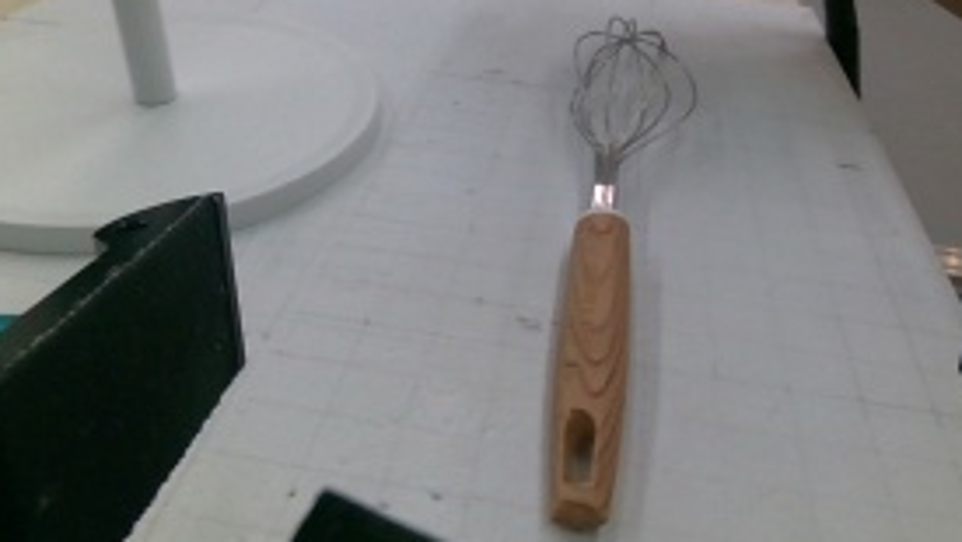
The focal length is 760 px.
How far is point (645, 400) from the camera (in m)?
0.24
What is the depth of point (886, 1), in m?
2.77
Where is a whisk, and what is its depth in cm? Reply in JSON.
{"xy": [634, 96], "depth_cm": 42.6}
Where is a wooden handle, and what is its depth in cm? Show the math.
Pixel: (589, 410)
Edge pixels: (556, 366), (626, 372)
Apparent size = sqrt((626 - 556)**2 + (372 - 366)**2) = 70 px
Real size ~ 2.1 cm
Distance from the camera = focal length * real size / apparent size = 760 * 2.1 / 70 = 22.8 cm
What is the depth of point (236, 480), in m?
0.21
